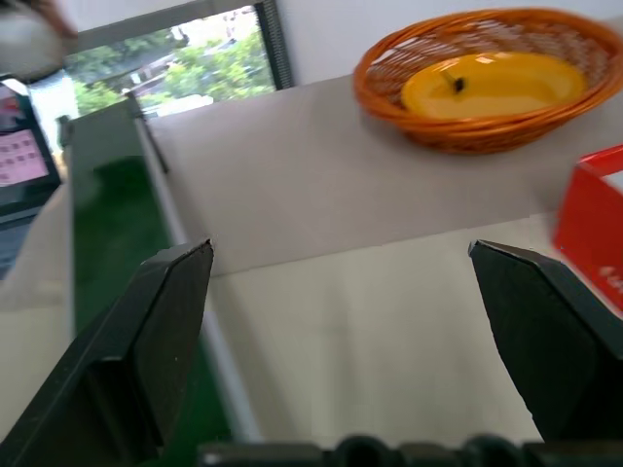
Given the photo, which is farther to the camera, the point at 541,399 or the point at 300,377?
the point at 300,377

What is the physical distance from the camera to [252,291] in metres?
0.323

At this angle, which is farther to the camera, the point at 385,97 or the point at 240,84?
the point at 240,84

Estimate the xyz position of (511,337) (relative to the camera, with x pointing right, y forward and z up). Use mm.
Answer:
(45, 84, -22)

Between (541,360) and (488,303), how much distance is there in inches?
0.89

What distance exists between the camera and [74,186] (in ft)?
1.231

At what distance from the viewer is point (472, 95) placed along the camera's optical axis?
0.456m

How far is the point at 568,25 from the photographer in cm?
42.7

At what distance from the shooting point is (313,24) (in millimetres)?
755

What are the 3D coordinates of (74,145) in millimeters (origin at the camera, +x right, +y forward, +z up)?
(-277, 452, 109)

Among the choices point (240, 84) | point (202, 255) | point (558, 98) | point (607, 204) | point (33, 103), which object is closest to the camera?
point (202, 255)

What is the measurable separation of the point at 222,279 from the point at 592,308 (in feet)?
0.987

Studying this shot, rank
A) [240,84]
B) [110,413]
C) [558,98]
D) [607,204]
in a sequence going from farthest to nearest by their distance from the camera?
[240,84], [558,98], [607,204], [110,413]

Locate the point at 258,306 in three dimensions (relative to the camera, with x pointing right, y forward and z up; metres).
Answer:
(-0.040, 0.310, -0.057)

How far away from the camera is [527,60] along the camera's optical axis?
445 mm

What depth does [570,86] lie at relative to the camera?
40.4 cm

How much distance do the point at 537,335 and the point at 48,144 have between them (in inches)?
30.65

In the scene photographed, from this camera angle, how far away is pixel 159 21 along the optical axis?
0.684 m

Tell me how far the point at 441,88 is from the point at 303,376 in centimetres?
38.4

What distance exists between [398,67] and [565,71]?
183 mm

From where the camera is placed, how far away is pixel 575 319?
65 millimetres

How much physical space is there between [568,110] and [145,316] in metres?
0.384

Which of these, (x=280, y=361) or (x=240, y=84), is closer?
(x=280, y=361)
